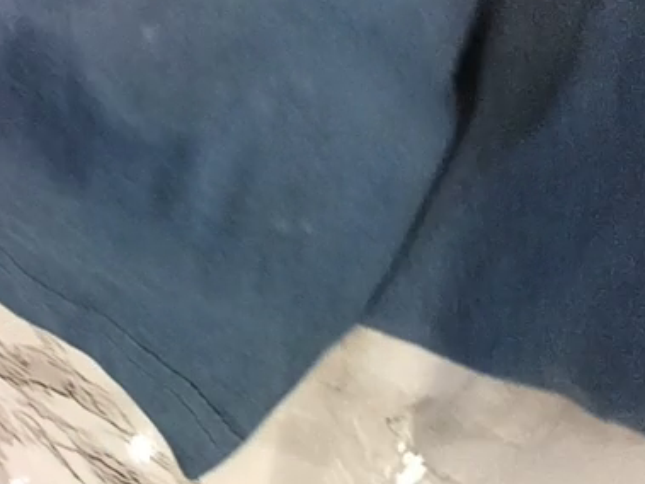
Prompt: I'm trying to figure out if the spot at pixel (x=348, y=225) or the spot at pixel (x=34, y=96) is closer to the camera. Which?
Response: spot at pixel (x=348, y=225)

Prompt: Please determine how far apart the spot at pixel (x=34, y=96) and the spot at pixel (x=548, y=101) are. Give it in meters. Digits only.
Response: 0.115

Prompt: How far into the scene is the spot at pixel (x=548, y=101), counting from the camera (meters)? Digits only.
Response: 0.075

